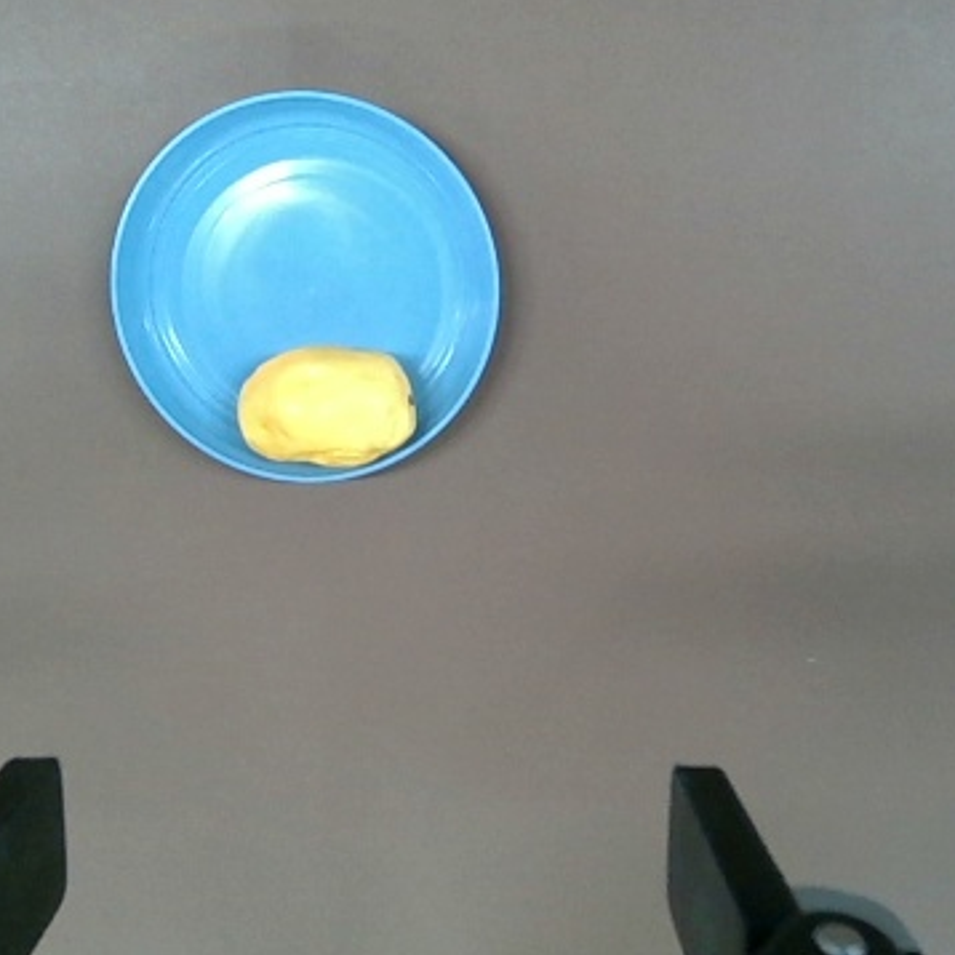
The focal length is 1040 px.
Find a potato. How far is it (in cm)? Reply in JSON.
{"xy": [334, 406], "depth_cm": 51.6}
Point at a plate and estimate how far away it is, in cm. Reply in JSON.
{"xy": [297, 220], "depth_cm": 54.5}
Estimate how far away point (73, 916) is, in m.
0.62
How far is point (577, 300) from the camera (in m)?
0.55
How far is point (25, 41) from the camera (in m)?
0.54
